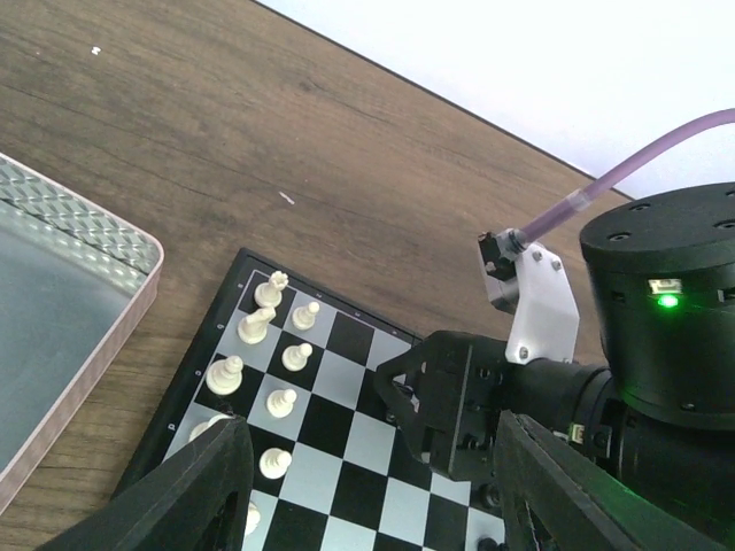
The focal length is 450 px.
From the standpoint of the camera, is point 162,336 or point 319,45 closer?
point 162,336

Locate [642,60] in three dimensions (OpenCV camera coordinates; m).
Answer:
(0.321, -0.260, 0.528)

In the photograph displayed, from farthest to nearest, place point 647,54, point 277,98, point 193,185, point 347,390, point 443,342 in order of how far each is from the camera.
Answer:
1. point 647,54
2. point 277,98
3. point 193,185
4. point 347,390
5. point 443,342

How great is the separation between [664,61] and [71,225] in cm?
63.0

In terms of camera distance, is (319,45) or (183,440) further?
(319,45)

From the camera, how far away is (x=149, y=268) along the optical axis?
0.884 ft

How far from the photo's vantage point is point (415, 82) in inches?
22.52

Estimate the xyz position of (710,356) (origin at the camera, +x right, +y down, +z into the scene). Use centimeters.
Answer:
(9.4, 2.2, 12.4)

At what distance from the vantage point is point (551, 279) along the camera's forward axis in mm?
242

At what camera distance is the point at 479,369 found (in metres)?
0.207

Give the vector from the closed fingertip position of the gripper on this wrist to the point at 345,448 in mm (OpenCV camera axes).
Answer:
(-17, 70, 182)

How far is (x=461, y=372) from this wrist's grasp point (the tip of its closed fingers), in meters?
0.117

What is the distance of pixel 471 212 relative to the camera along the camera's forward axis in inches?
18.79

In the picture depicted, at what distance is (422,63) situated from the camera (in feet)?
1.801

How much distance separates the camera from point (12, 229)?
0.853ft

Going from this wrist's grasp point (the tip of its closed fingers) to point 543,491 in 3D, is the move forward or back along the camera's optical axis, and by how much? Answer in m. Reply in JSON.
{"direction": "back", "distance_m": 0.024}

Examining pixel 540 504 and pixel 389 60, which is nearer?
pixel 540 504

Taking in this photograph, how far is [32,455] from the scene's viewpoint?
0.653 ft

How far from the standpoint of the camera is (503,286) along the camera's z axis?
0.237 meters

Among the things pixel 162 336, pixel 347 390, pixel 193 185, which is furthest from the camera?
pixel 193 185

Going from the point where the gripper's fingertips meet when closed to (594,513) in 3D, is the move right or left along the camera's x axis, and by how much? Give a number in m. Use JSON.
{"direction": "right", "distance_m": 0.028}

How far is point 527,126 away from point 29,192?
22.68 inches

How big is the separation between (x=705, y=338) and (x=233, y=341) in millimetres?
234

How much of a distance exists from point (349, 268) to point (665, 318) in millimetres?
261

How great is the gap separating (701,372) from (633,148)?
2.064ft

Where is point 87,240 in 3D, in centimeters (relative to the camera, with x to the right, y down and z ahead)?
(-17.1, -2.3, 26.8)

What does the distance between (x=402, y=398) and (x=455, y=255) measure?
0.675ft
